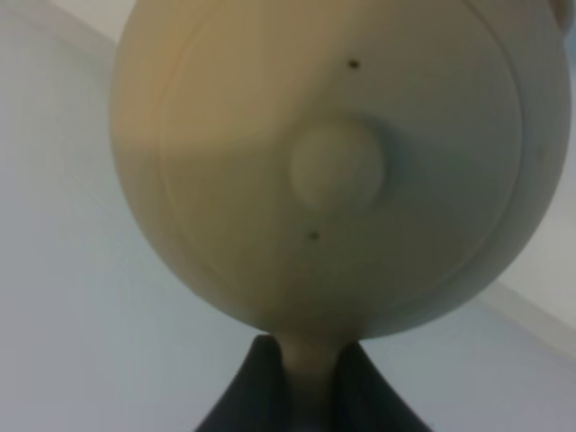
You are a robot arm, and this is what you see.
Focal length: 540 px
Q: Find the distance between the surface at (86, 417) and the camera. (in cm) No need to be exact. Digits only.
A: 43
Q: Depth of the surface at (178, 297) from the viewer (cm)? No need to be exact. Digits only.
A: 44
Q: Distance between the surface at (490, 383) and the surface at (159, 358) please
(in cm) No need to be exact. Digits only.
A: 27
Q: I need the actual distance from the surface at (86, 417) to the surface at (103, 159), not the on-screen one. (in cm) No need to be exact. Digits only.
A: 20
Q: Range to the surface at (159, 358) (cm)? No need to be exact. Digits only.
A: 44
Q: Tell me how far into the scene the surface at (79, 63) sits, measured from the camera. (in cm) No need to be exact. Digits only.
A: 46
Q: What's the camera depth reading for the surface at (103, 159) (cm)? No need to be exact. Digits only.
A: 45
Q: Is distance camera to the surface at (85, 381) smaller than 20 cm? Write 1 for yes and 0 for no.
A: 0
